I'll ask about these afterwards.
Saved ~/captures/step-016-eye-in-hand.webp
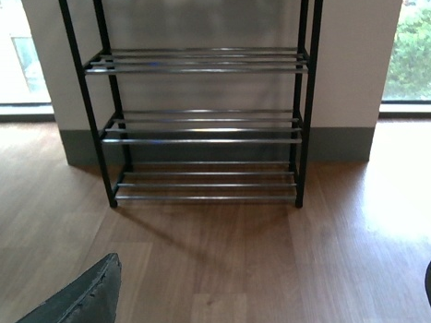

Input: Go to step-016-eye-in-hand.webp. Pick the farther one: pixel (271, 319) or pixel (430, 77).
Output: Pixel (430, 77), it's more distant.
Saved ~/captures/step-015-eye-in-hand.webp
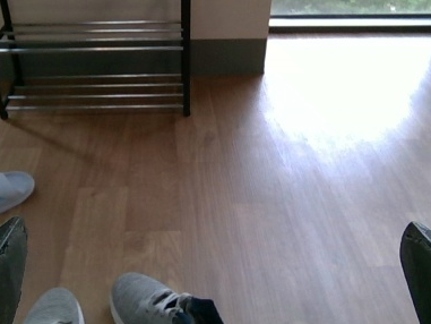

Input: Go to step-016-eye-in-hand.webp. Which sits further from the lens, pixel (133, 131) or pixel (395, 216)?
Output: It would be pixel (133, 131).
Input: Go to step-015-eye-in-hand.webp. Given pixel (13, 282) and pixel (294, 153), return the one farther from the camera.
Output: Pixel (294, 153), by depth.
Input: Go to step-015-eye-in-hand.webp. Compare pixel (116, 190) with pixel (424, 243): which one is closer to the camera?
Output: Should be pixel (424, 243).
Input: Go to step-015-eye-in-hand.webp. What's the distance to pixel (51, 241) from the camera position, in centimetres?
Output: Somewhere near 78 centimeters.
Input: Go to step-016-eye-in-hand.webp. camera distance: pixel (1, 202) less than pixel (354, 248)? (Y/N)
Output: N.
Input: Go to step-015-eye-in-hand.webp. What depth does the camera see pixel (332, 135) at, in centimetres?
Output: The camera is 109 centimeters from pixel (332, 135).
